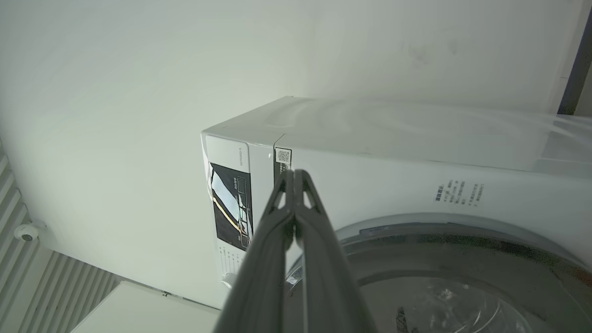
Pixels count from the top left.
**Which has the lower depth value, pixel column 325, row 75 or pixel column 144, row 277?**
Pixel column 325, row 75 is closer to the camera.

**What's the camera's distance to pixel column 156, row 47 in inches?**
Somewhere near 38.9 in.

**Hey, which is nearer the camera, pixel column 189, row 284 or pixel column 172, row 100?**
pixel column 172, row 100

**How much distance separates the camera from pixel column 94, row 71 in inches?**
It's roughly 43.7 in from the lens.

**From this vantage point, how far off is pixel column 132, row 278 in inches?**
The depth is 64.1 in.

**distance from pixel column 94, row 71 to pixel column 189, row 284 in inches?**
My estimate is 49.5 in.

**Find the distance between pixel column 172, row 100 and pixel column 325, row 75. [inches]**
Just about 26.5 in.

